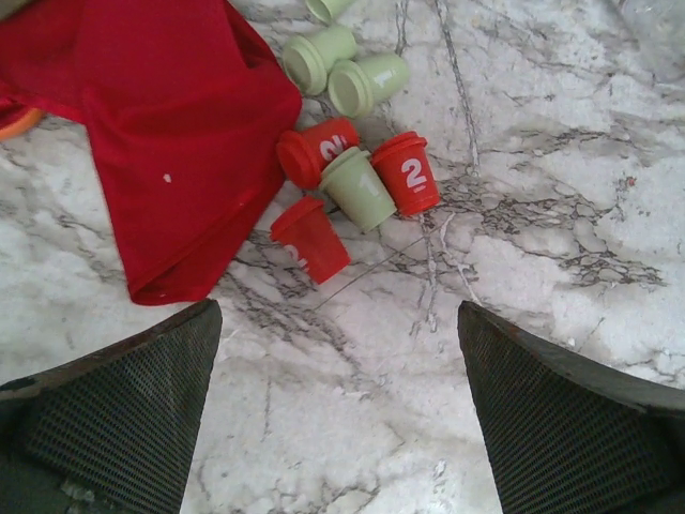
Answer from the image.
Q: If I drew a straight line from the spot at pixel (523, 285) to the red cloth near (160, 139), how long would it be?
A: 23.7 centimeters
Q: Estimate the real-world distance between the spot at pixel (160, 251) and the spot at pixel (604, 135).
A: 29.8 centimeters
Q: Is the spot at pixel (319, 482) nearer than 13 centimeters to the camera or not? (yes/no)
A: no
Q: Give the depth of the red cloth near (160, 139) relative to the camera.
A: 24.9 centimeters
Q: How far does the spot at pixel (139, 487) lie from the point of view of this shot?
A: 9.2 centimeters
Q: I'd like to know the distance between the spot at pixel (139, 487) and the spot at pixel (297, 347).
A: 14.7 centimeters
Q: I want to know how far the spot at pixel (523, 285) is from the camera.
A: 25.5 centimeters
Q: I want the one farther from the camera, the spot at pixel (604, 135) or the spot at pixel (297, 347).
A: the spot at pixel (604, 135)
